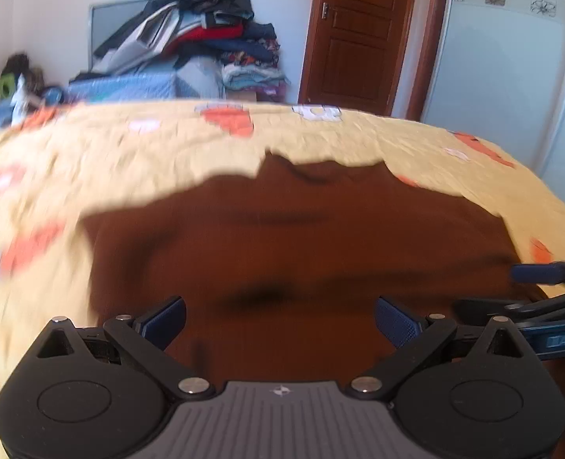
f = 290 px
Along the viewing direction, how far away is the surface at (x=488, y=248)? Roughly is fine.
Roughly 26 cm

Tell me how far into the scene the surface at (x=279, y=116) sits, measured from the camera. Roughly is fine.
Roughly 50 cm

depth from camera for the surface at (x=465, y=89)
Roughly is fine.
Roughly 100 cm

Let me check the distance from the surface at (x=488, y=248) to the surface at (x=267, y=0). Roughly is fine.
Roughly 224 cm

